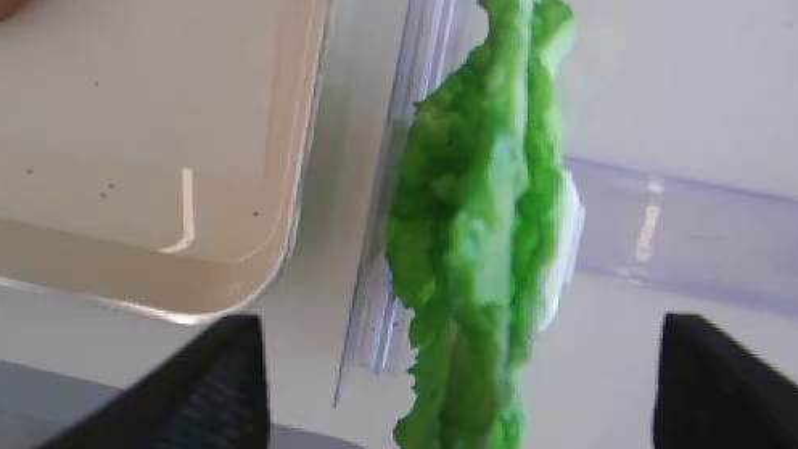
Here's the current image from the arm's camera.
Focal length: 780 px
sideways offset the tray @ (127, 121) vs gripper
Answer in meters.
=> 0.099 left
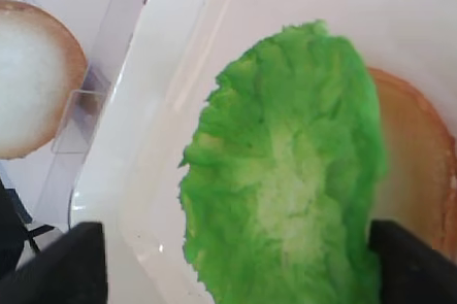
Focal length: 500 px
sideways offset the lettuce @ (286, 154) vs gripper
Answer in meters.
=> 0.014 right
